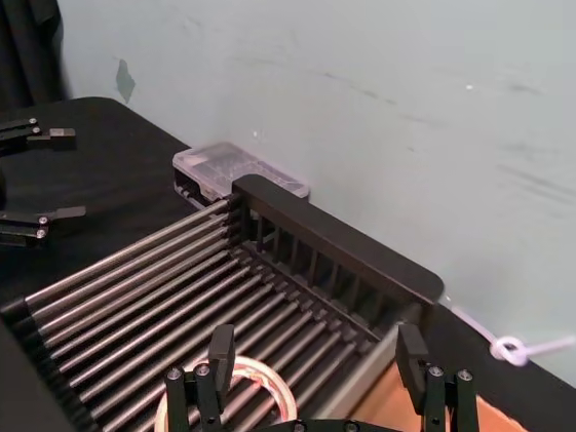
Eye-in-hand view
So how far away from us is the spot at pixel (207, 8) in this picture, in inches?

I'd estimate 19.7 in.

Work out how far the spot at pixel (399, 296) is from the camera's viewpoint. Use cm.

29.9 cm, roughly.

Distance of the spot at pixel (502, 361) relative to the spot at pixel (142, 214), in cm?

Around 41.1 cm.

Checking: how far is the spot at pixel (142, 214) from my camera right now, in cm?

Close to 48.9 cm.

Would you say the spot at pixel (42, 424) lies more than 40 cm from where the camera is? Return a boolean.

False

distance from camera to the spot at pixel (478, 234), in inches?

Approximately 13.6 in.

